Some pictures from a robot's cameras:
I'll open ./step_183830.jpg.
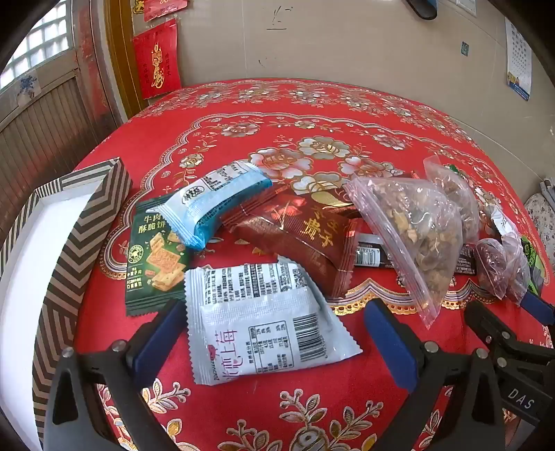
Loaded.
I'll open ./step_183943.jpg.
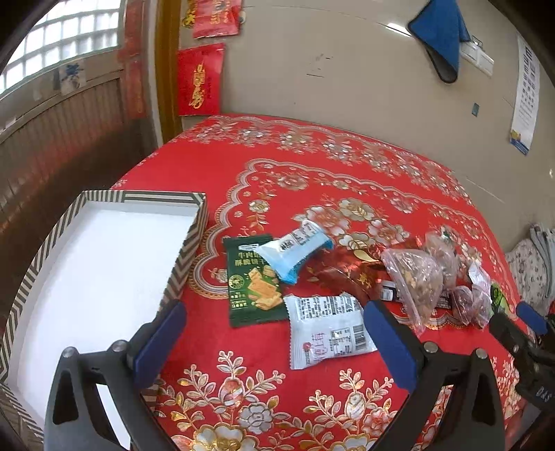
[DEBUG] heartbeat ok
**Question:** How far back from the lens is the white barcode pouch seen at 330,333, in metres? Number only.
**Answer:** 0.155

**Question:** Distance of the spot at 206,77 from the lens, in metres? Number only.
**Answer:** 0.507

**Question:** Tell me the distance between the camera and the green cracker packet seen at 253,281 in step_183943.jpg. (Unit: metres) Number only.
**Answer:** 0.190

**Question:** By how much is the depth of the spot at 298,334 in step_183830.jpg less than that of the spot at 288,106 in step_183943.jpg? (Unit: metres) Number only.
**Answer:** 0.472

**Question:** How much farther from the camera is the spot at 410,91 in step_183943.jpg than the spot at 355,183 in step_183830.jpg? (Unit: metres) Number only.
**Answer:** 0.314

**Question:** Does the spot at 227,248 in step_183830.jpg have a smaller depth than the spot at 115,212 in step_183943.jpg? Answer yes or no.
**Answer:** Yes

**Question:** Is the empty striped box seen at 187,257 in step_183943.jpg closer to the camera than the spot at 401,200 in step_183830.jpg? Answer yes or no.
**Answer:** No

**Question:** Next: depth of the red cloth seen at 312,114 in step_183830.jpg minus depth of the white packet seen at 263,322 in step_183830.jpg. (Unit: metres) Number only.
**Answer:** 0.183

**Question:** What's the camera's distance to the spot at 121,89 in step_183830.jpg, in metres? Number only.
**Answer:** 0.410

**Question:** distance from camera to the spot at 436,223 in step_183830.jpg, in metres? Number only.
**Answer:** 0.093

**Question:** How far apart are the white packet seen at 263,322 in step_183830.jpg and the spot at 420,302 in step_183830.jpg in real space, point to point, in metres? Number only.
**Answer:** 0.086

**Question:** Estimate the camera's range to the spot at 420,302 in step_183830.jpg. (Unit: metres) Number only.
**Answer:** 0.093

